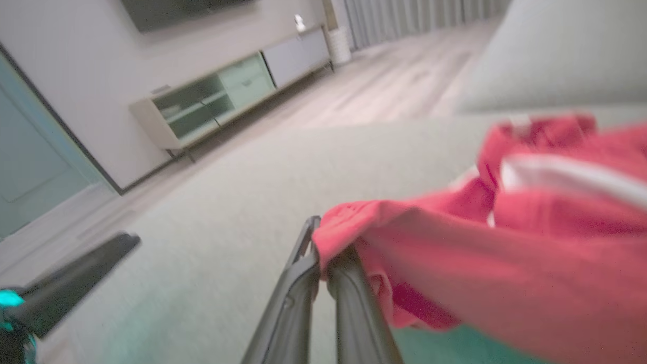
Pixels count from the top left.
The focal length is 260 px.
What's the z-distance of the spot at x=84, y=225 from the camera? Looks like 1.61 metres.
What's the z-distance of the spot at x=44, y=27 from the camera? Looks like 1.45 metres.
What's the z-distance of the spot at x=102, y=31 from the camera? Looks like 1.67 metres.
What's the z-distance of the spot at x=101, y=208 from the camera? Looks like 1.77 metres.
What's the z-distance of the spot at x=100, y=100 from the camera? Looks like 1.68 metres.
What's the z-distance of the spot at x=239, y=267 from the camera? Looks like 0.23 metres.
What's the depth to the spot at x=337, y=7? It's about 3.48 metres away.
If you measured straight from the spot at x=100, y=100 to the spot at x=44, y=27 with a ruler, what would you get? Somewhere around 0.46 metres.
